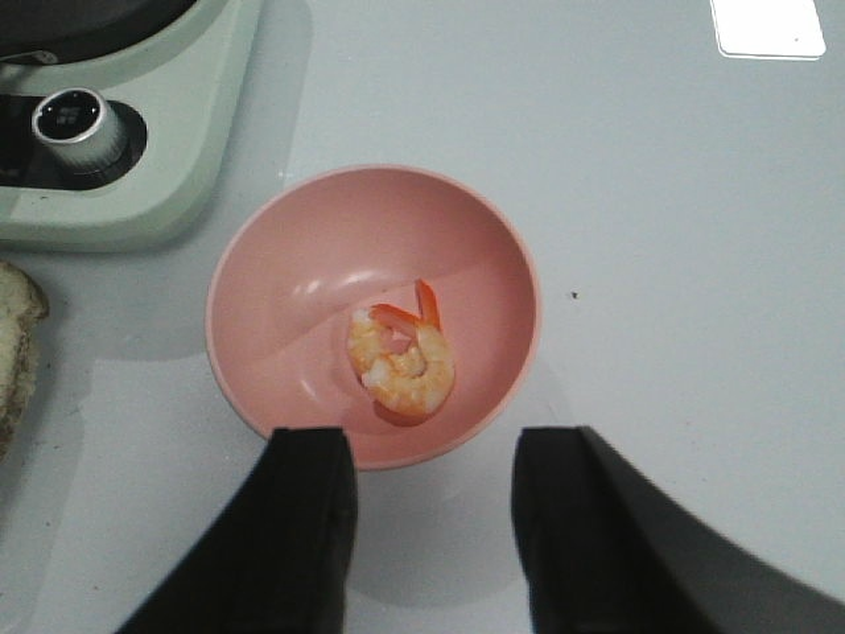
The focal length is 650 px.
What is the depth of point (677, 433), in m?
0.30
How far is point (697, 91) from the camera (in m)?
0.39
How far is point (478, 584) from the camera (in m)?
0.27
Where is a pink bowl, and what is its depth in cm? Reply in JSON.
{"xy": [341, 243], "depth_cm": 31.4}
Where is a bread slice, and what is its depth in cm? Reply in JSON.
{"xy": [24, 304], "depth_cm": 29.4}
